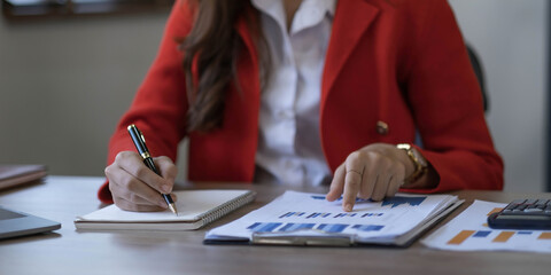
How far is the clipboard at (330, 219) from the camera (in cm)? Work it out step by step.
Edge pixels: (205, 242), (461, 201)
Physical size ≈ 28.6 cm
Apparent size = √((461 - 205)² + (242 - 201)²) = 259 px
Focal length ≈ 1220 px
Distance = focal length × physical size / apparent size = 1220 × 28.6 / 259 = 134.7 cm
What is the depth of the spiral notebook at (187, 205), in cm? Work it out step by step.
Edge pixels: (74, 225), (255, 193)
Physical size ≈ 22.4 cm
Apparent size = √((255 - 74)² + (225 - 193)²) = 184 px
Distance = focal length × physical size / apparent size = 1220 × 22.4 / 184 = 148.5 cm
